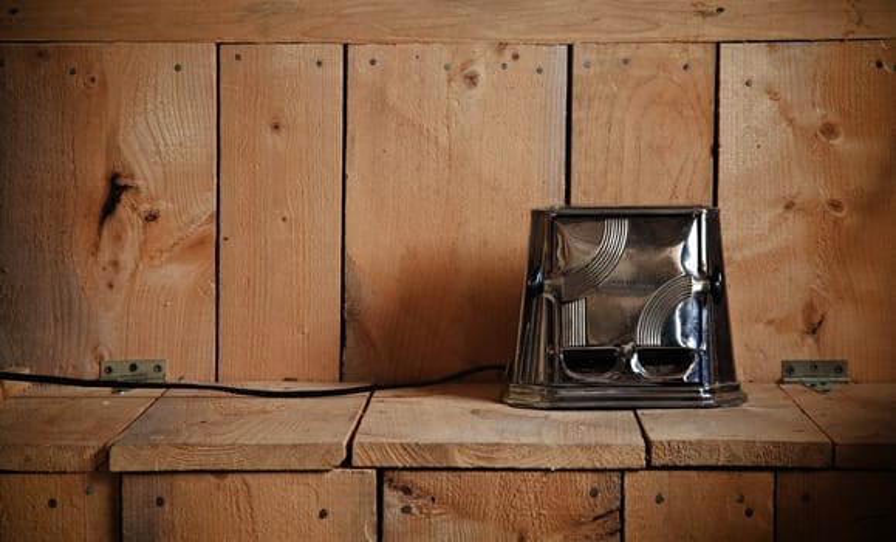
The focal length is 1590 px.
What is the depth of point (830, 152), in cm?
143.7
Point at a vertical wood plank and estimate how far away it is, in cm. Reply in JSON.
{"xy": [280, 212], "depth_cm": 144.8}
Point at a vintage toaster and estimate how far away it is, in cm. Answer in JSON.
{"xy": [622, 310], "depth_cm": 131.2}
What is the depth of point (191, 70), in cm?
145.0
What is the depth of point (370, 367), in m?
1.46
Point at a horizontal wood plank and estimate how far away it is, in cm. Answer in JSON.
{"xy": [491, 434], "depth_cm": 123.9}
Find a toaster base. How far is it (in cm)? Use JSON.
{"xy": [622, 397], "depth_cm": 131.5}
